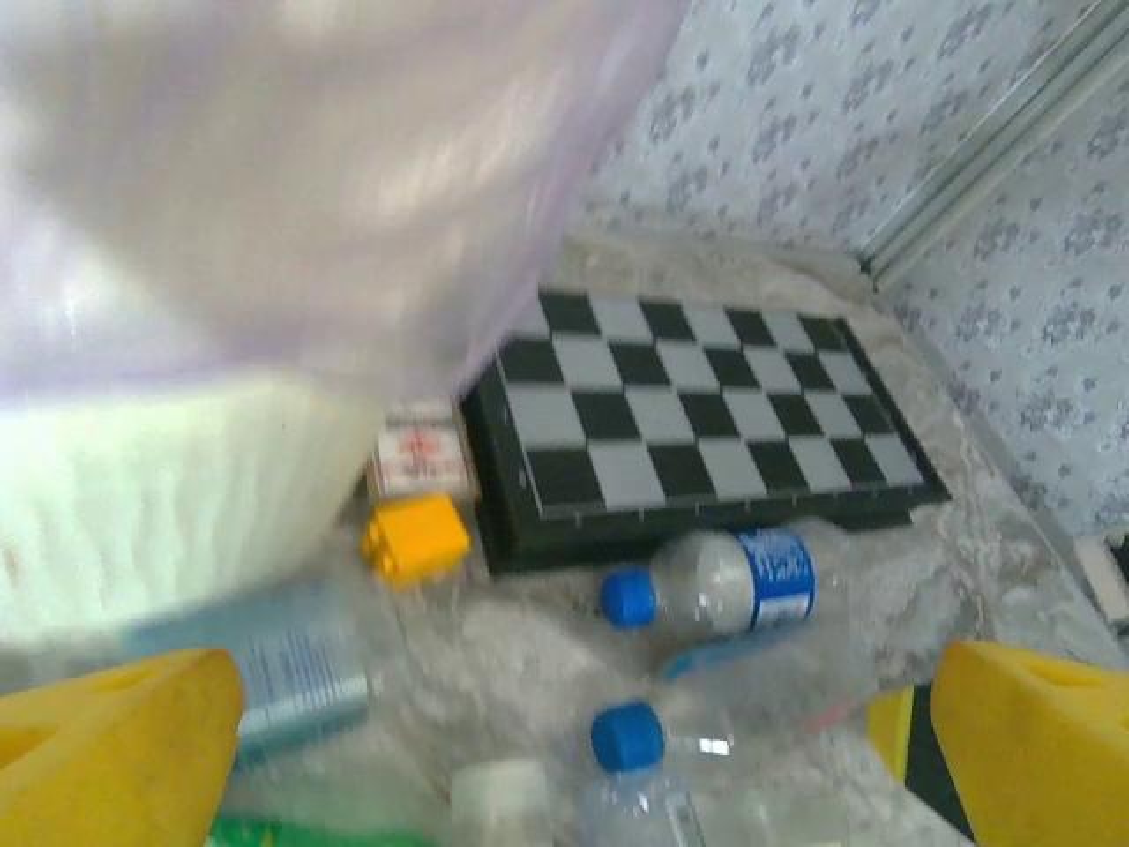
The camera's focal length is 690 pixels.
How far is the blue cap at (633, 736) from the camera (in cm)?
32.1
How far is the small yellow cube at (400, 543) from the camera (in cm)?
32.8
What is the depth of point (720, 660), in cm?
37.4
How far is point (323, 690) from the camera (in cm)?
25.4
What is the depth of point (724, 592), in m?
0.365
